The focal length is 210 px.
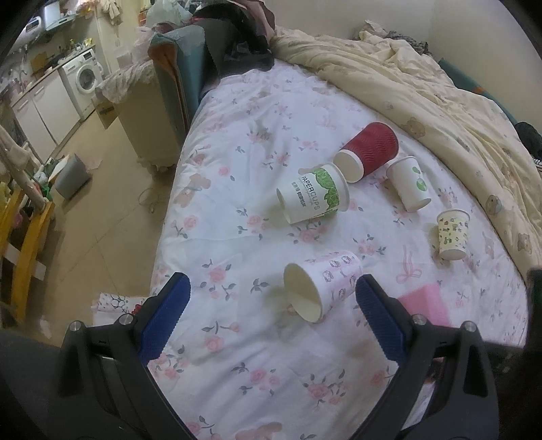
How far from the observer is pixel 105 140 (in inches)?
46.30

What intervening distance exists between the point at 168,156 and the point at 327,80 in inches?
27.89

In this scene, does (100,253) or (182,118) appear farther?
(100,253)

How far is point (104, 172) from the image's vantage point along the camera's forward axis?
3.266 feet

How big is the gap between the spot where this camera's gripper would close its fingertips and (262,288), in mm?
117

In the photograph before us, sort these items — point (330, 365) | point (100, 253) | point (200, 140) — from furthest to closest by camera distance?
point (100, 253)
point (200, 140)
point (330, 365)

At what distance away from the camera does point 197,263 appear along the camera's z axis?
0.238m

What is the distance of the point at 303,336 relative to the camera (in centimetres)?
21.0

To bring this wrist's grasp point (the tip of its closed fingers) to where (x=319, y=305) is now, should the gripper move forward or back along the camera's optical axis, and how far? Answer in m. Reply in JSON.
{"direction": "forward", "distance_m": 0.058}

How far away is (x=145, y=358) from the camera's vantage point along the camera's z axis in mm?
56

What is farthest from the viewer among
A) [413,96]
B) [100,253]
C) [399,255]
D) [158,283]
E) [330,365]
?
[100,253]

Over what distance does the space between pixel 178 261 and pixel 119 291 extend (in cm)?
72.8

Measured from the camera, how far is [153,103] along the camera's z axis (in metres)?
0.548

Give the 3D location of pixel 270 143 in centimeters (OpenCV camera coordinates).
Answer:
(-0.4, -14.0, 37.9)

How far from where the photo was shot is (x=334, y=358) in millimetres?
194

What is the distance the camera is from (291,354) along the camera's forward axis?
196mm

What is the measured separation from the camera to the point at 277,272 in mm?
249

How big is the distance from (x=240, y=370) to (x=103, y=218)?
108.6 centimetres

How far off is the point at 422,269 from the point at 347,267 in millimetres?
168

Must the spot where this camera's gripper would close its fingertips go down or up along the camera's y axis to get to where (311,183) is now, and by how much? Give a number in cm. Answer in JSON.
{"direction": "up", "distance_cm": 7.7}

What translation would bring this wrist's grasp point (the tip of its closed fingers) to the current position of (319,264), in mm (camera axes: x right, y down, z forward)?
(48, 12, 71)

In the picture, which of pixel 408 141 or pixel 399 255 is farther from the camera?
pixel 408 141

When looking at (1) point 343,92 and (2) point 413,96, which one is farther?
(1) point 343,92

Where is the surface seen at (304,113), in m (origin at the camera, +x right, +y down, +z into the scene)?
(0.075, -0.246, 0.446)

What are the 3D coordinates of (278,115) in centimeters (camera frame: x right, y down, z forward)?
(1.3, -22.8, 43.0)

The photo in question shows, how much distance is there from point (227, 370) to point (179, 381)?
0.178 ft

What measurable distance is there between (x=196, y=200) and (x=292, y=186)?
0.134m
